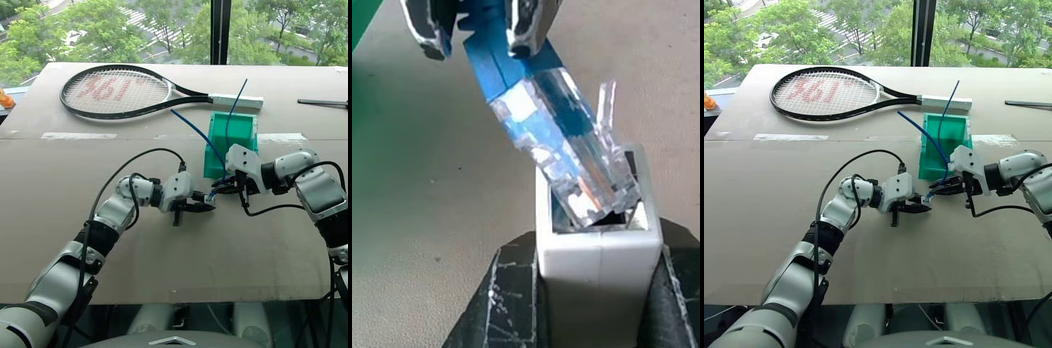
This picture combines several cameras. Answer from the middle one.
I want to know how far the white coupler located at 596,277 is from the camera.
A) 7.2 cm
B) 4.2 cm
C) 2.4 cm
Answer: A
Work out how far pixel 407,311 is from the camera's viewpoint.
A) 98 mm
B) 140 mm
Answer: A
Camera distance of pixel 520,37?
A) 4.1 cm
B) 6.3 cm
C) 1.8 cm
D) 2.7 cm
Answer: B
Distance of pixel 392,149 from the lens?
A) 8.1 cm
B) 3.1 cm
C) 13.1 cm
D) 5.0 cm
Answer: C
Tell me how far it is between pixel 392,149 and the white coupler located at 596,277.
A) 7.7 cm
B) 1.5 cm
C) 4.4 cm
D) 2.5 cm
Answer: A
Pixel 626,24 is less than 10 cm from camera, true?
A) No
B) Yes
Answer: A
